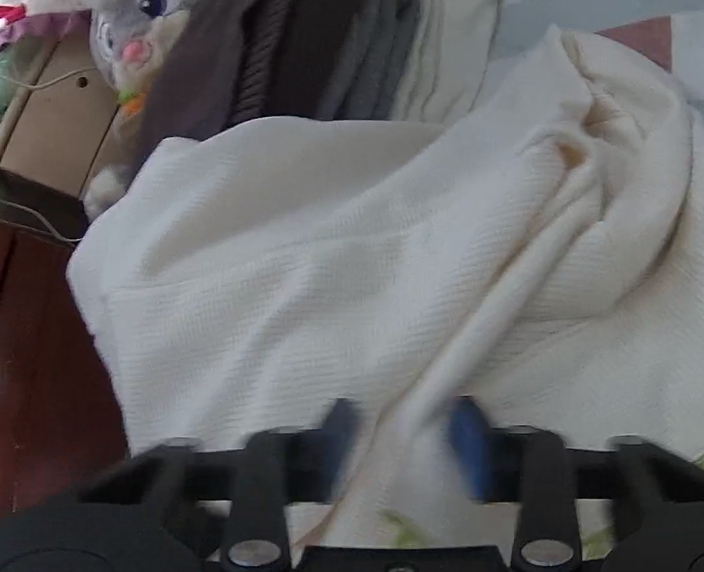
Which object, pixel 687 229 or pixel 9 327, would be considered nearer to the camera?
pixel 687 229

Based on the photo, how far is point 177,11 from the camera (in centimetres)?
51.8

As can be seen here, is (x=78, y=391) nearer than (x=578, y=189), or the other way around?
(x=578, y=189)

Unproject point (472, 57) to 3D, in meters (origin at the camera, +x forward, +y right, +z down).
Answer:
(0.352, 0.092, -0.181)

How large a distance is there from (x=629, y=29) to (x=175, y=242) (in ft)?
0.957

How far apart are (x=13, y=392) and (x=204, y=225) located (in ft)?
1.286

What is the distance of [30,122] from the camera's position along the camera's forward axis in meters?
0.611

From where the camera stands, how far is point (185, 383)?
0.190m

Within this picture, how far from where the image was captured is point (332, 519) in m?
0.168

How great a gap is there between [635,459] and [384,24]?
35.4 centimetres

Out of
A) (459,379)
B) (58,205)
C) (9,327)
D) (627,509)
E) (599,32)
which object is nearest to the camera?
(627,509)

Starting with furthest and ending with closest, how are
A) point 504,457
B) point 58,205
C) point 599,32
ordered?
point 58,205 → point 599,32 → point 504,457

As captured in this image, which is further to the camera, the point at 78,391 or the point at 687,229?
the point at 78,391

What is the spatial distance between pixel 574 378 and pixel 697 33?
0.219m

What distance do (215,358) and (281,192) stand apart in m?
0.084

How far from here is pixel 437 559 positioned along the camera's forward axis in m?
0.056

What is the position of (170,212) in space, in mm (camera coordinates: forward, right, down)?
(219, -85, -34)

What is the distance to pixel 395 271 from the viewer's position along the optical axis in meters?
0.186

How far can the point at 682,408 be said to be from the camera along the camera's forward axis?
0.145m

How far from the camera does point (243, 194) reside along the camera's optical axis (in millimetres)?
222

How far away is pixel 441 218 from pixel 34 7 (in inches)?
29.85

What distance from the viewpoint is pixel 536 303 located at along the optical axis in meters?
0.167

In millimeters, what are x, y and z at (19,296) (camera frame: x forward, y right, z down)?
(435, -352, 8)
